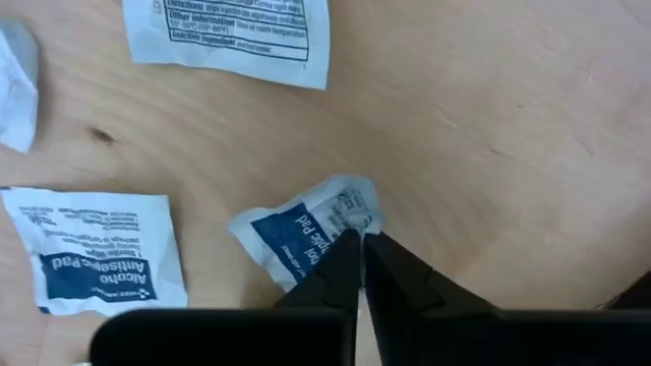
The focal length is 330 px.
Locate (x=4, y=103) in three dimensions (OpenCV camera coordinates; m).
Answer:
(-0.081, -0.021, 0.083)

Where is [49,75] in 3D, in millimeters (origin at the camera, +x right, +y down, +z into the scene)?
(-69, -28, 82)

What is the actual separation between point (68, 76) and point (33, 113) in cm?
1.5

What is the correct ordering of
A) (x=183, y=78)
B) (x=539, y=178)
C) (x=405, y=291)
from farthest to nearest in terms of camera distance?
(x=539, y=178), (x=183, y=78), (x=405, y=291)

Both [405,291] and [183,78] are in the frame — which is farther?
[183,78]

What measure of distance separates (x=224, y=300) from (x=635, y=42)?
14.9 centimetres

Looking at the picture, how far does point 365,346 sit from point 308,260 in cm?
5.6

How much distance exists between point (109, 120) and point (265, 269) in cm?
6.5

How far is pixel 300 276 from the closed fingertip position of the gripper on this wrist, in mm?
23

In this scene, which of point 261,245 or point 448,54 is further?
point 261,245

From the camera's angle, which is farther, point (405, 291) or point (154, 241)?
point (154, 241)

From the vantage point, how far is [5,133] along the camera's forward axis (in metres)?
0.09

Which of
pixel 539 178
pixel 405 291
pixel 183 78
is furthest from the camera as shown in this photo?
pixel 539 178

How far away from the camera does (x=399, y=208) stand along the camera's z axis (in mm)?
108

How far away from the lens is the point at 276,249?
0.11m

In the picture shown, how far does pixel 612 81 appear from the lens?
9.4 cm

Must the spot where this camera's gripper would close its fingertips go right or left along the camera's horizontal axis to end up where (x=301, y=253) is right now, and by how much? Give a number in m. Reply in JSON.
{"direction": "left", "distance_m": 0.018}

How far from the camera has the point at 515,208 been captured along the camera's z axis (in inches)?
4.37

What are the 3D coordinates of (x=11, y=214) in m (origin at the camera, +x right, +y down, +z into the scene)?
(-0.094, 0.008, 0.098)

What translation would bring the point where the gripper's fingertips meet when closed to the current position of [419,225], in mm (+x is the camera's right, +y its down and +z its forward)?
(21, -5, 2)

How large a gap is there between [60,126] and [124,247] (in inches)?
1.59

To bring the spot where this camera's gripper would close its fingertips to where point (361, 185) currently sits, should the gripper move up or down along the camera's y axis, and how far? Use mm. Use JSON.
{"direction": "up", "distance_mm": 19}

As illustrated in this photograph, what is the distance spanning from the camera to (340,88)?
0.09m

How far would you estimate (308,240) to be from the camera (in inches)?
4.15

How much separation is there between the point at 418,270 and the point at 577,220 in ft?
0.26

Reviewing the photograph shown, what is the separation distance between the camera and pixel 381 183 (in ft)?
0.34

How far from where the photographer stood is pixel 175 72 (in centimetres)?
8.4
